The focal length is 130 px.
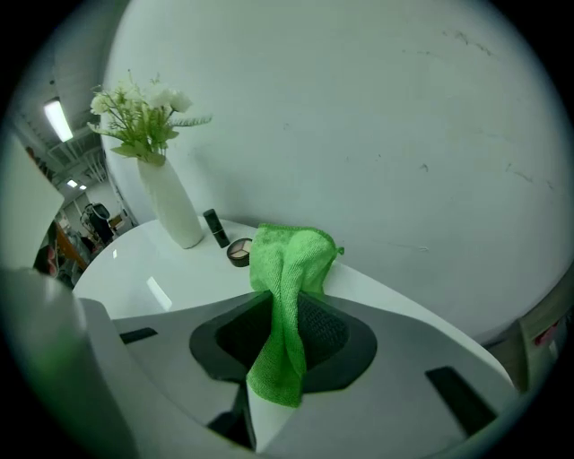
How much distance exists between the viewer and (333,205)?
0.205 meters

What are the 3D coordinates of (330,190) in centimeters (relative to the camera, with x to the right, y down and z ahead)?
(6.4, -5.5, 19.3)

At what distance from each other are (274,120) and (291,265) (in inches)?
7.66

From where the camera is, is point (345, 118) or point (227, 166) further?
point (227, 166)

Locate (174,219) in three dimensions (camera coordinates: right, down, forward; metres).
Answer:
(-0.211, -0.016, 0.210)

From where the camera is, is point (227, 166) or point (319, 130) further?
point (227, 166)

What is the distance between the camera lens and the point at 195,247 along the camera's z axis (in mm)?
257

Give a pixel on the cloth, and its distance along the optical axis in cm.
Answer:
(285,268), 10.9 cm

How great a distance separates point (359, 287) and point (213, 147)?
345 mm

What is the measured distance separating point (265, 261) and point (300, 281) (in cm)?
3.5

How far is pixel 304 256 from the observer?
0.113 metres

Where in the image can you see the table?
(134,268)

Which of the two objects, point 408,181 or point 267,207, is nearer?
point 408,181

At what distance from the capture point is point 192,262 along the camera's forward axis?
22.3 centimetres

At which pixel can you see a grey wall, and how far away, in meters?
(359, 117), 0.124 meters

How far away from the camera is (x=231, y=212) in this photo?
12.61 inches

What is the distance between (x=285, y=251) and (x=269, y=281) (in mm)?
29

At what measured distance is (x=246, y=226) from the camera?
0.292 metres

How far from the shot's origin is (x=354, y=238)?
0.724 feet

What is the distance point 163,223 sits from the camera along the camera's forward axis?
21.1 cm
